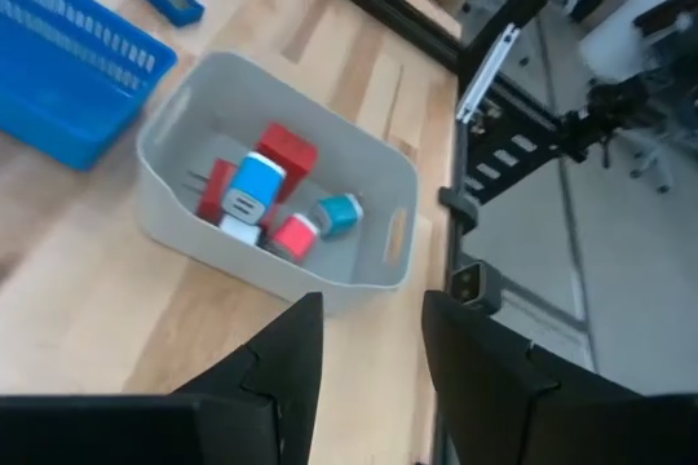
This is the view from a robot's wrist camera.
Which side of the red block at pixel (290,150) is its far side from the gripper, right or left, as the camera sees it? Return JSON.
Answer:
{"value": "left"}
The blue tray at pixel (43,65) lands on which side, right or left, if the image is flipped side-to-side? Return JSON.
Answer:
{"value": "right"}
